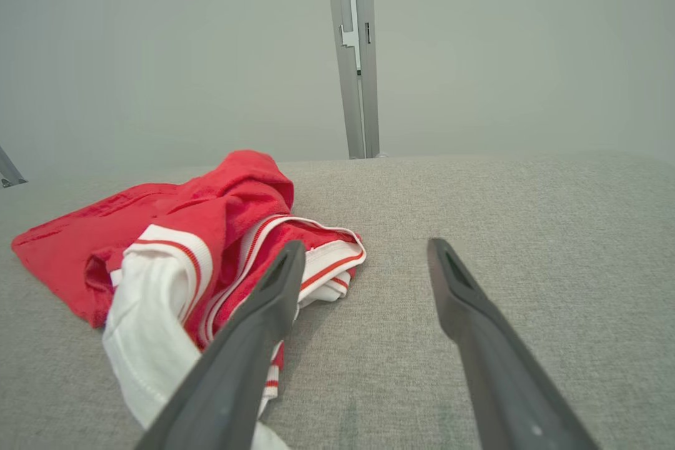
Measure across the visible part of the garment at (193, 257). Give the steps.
True size ~ 16.9 cm
Opposite edges: (91, 326), (293, 191)
Size in the image = sqrt((293 - 91)**2 + (326 - 191)**2) = 243 px
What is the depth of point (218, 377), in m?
0.061
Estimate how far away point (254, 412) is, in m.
0.067
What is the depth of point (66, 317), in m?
0.222
